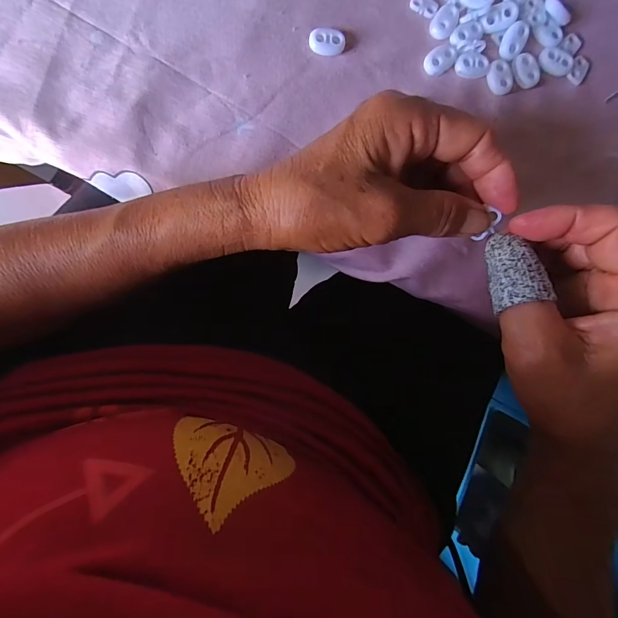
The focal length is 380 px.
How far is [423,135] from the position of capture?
16.6cm

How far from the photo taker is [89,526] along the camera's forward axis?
0.109 m

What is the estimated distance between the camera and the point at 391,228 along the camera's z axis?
16.8 centimetres

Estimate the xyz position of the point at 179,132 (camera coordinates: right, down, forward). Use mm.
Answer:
(-80, -108, 218)

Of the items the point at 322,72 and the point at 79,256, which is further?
the point at 322,72

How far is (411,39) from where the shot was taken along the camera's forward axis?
0.774 feet

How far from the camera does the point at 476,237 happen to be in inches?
7.95

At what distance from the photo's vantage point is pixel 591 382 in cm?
17.9

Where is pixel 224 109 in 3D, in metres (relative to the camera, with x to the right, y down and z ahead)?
(-0.053, -0.123, 0.221)

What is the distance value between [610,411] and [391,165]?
14.8 cm

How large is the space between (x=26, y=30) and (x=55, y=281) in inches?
6.16

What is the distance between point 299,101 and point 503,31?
142 millimetres

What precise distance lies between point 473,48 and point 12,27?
0.280m

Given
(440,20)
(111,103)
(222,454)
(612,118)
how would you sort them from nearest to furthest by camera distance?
1. (222,454)
2. (111,103)
3. (440,20)
4. (612,118)

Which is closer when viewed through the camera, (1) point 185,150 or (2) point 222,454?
(2) point 222,454

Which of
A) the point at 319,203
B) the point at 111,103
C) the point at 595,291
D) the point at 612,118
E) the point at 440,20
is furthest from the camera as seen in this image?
the point at 612,118

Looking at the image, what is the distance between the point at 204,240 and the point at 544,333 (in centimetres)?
16.2

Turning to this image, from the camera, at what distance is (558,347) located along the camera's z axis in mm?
177

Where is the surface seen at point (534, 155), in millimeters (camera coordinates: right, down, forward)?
(149, -103, 252)

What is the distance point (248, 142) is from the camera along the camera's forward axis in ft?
0.738

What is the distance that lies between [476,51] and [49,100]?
26.6cm

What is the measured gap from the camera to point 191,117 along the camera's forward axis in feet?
0.718

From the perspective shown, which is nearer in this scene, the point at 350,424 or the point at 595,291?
the point at 595,291
